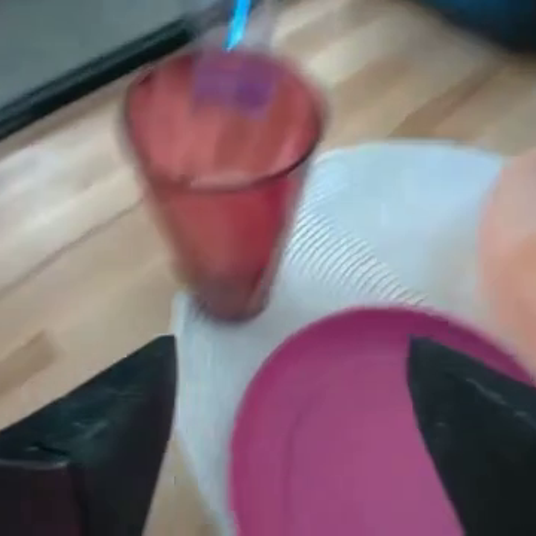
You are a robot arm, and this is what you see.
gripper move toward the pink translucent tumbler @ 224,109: 2.4 centimeters to the left, 5.0 centimeters up, 16.5 centimeters forward
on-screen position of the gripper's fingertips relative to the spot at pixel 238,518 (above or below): above
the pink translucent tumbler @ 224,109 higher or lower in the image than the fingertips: higher
